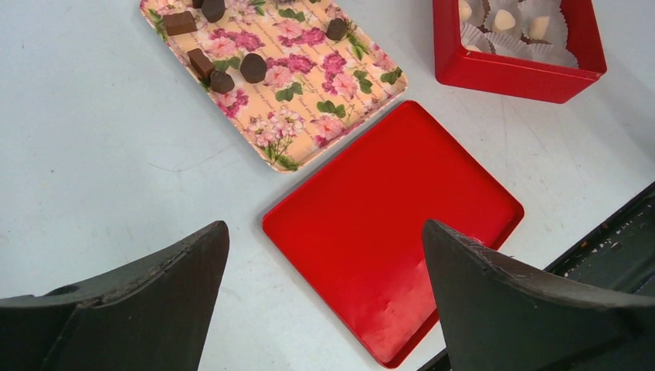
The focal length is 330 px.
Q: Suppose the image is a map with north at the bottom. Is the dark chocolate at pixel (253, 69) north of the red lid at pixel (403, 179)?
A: No.
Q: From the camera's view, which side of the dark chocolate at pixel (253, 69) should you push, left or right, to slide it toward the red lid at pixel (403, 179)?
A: Left.
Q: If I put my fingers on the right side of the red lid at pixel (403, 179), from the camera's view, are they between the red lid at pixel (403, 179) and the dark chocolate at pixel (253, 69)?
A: No.
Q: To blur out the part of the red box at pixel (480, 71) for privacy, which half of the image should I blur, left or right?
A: Right.
